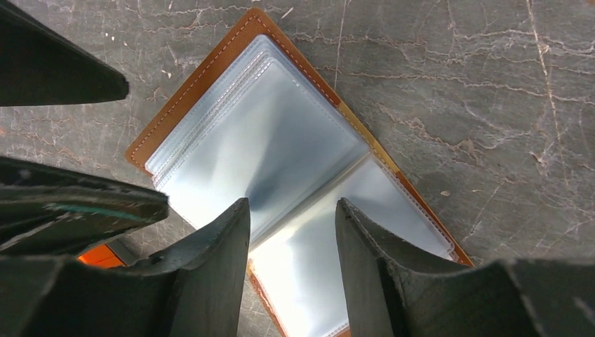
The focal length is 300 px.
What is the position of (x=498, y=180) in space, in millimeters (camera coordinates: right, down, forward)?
(87, 5, 129)

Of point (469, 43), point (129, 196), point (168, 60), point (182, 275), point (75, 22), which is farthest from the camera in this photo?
point (75, 22)

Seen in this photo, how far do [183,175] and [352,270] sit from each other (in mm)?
93

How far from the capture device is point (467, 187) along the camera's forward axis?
13.4cm

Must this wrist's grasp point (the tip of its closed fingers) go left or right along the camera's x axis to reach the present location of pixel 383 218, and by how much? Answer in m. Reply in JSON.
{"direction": "right", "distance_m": 0.044}

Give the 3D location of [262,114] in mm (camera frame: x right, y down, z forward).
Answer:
(-15, -25, 137)

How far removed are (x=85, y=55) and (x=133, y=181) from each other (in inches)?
3.95

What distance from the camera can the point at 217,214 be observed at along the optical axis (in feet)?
0.501

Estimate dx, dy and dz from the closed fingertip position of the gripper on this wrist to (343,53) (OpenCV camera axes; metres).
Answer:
(0.025, -0.075, 0.002)

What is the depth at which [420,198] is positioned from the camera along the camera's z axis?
14.1 cm

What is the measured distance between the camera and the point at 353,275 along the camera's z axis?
104 mm

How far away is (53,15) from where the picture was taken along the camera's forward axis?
0.238 m

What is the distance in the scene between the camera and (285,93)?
0.134 meters

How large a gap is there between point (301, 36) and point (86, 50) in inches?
6.85

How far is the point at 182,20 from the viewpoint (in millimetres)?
189

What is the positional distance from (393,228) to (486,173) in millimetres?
47

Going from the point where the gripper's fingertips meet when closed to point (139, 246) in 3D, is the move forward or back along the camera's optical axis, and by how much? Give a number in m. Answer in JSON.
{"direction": "forward", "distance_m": 0.067}

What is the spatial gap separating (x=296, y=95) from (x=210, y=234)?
7.0cm

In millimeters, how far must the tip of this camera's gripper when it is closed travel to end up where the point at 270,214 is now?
13

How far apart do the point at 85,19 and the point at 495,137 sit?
0.278 metres

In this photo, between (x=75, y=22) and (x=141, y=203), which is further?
(x=75, y=22)

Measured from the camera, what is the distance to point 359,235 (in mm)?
96

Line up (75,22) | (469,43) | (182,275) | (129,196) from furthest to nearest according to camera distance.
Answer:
(75,22), (469,43), (129,196), (182,275)

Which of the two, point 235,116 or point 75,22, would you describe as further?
point 75,22

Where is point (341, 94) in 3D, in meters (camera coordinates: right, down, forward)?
(0.023, -0.038, 0.153)

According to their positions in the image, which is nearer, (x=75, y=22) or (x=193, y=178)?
(x=193, y=178)

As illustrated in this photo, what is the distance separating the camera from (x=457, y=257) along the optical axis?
13.7 centimetres
